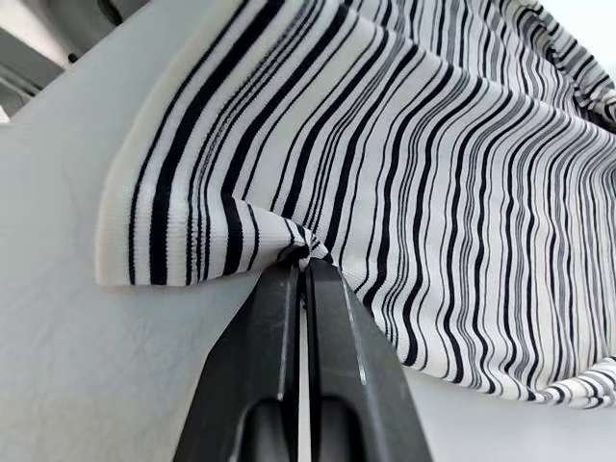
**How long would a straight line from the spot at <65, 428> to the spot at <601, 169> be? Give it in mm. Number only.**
296

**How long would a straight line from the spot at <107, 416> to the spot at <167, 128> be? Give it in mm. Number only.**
78

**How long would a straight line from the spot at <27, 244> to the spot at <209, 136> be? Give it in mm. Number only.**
56

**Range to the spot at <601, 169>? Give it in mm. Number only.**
189

